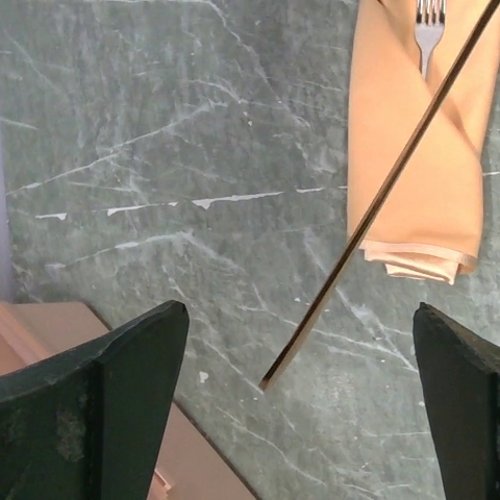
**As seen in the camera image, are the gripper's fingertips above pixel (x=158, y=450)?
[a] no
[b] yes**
b

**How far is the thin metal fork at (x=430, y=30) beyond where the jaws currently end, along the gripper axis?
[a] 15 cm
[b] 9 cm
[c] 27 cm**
c

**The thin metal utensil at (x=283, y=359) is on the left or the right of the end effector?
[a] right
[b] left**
b

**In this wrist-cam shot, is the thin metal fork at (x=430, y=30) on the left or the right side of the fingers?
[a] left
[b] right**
b

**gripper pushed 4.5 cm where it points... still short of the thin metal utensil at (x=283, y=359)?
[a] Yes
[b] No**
a

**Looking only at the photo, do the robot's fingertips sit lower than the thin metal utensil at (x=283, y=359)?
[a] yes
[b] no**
b

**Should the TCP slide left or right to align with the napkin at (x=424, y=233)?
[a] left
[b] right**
b

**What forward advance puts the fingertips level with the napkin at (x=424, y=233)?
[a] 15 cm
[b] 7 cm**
a

